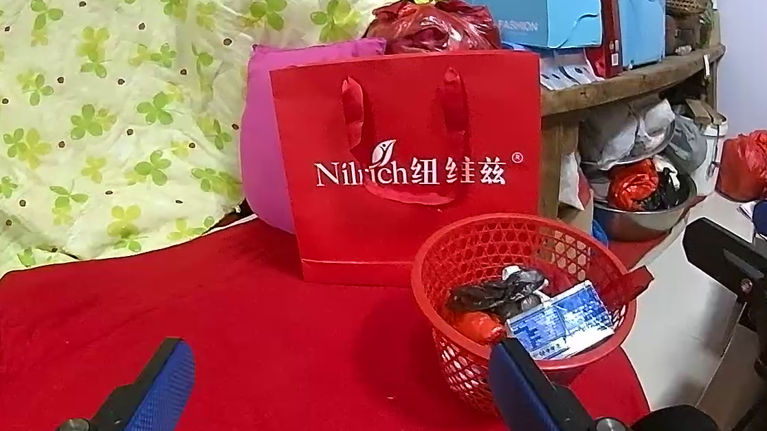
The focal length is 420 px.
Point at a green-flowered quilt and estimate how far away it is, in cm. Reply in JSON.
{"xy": [120, 33], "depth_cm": 93.4}
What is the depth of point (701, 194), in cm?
121.7
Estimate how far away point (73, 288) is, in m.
0.71
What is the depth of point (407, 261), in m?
0.59
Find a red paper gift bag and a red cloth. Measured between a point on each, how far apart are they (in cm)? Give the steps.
Red paper gift bag: at (409, 164), depth ≈ 53.4 cm
Red cloth: at (237, 377), depth ≈ 49.9 cm
Offset across the image ≈ 34.7 cm
Depth offset = 53.4 - 49.9 = 3.5 cm
Distance = √(offset across the image² + depth offset²) = √(34.7² + 3.5²) = 34.9 cm
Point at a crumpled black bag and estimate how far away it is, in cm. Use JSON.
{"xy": [495, 291], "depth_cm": 41.1}
